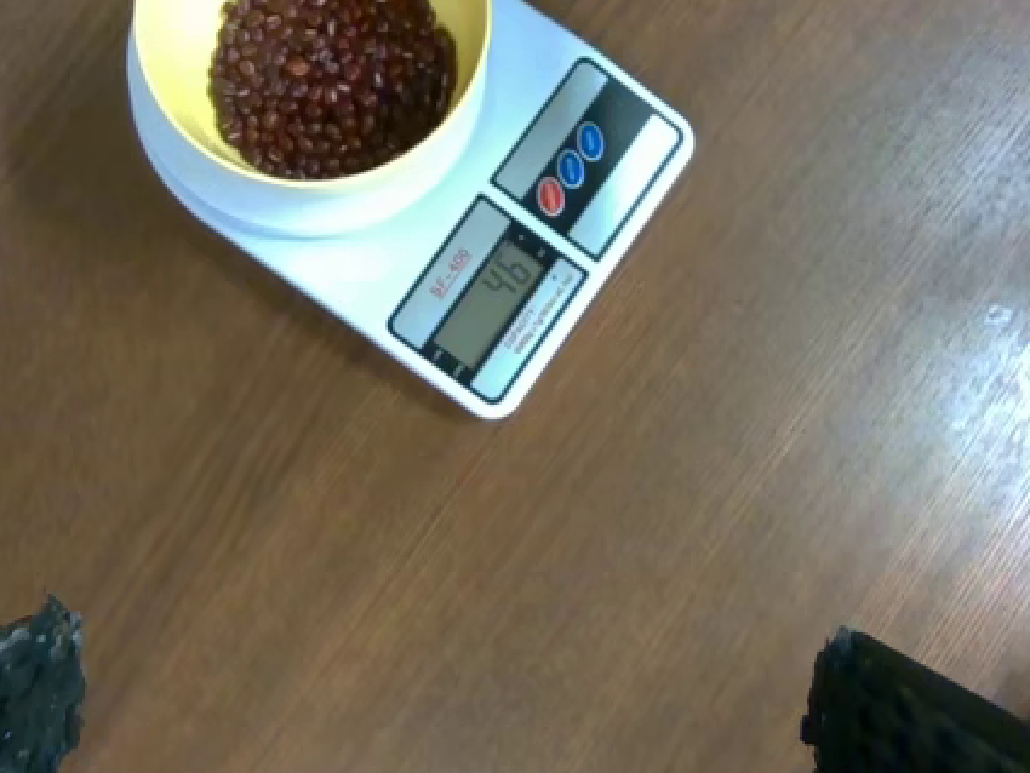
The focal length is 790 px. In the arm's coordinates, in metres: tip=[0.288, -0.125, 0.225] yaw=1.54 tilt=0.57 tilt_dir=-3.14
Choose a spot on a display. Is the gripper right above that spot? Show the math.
Display: pixel (510, 277)
Where the gripper would land: (467, 535)
Offset right in the image ≈ 0.016 m
Offset up in the image ≈ 0.105 m
Image right, in the arm's axes = (cos(yaw), sin(yaw)) = (cos(1.54), sin(1.54)) = (0.031, 1.000)
Image up, in the arm's axes = (-sin(yaw), cos(yaw)) = (-1.000, 0.031)
Move = offset right * image right + offset up * image up = 0.016 * (0.031, 1.000) + 0.105 * (-1.000, 0.031) = (-0.105, 0.019) m
Target = tip + move = (0.288, -0.125) + (-0.105, 0.019) = (0.183, -0.106) m
Distance to move = sqrt((-0.105)^2 + 0.019^2) = 0.107 m
Lined up (within 0.02 m)? 0.107 >= 0.02, so no
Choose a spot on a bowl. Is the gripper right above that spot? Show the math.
Bowl: pixel (255, 195)
Where the gripper would land: (467, 535)
Offset right in the image ≈ -0.075 m
Offset up in the image ≈ 0.120 m
Image right, in the arm's axes = (cos(yaw), sin(yaw)) = (cos(1.54), sin(1.54)) = (0.031, 1.000)
Image up, in the arm's axes = (-sin(yaw), cos(yaw)) = (-1.000, 0.031)
Move = offset right * image right + offset up * image up = -0.075 * (0.031, 1.000) + 0.120 * (-1.000, 0.031) = (-0.122, -0.071) m
Target = tip + move = (0.288, -0.125) + (-0.122, -0.071) = (0.166, -0.196) m
Distance to move = sqrt((-0.122)^2 + (-0.071)^2) = 0.141 m
Lined up (within 0.02 m)? 0.141 >= 0.02, so no
